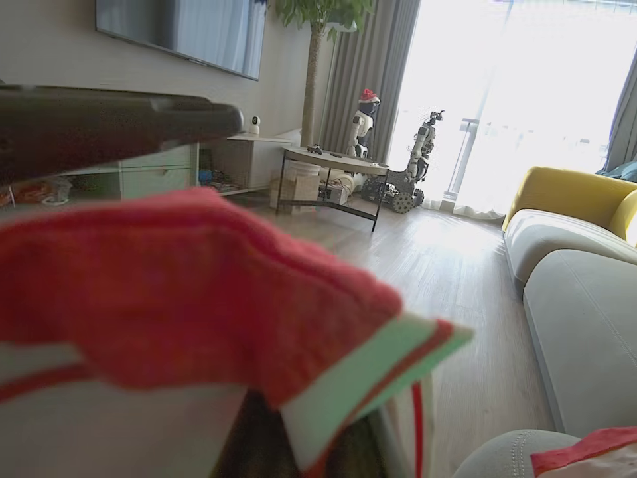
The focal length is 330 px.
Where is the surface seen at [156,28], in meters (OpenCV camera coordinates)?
(-0.896, -1.161, 1.779)

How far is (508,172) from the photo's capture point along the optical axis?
3.461 metres

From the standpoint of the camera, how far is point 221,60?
7.293 feet

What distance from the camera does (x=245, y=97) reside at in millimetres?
2575

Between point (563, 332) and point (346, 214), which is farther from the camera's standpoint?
point (346, 214)

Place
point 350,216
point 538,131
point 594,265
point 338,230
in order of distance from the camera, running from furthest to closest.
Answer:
point 538,131 → point 350,216 → point 338,230 → point 594,265

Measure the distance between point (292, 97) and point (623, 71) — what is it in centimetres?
300.7

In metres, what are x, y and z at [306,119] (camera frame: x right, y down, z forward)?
(-0.112, -1.063, 2.948)

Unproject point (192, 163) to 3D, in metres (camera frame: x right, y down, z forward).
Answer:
(-0.703, -0.420, 1.826)

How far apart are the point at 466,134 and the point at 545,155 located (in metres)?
0.773

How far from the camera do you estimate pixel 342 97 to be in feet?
12.526

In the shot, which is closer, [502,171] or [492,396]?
[492,396]

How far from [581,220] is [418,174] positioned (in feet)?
4.666

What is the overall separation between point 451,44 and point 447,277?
2896mm

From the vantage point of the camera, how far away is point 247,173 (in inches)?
89.77

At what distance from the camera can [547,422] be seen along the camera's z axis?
91.9 cm

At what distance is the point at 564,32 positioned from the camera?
3095 millimetres

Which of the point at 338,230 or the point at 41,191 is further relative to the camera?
the point at 338,230

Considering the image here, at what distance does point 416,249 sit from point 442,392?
134.2 centimetres

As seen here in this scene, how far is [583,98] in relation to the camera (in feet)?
10.186

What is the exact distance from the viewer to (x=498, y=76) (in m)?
3.375

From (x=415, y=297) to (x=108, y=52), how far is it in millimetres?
1954

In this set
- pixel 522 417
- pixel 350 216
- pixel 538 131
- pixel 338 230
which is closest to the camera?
pixel 522 417
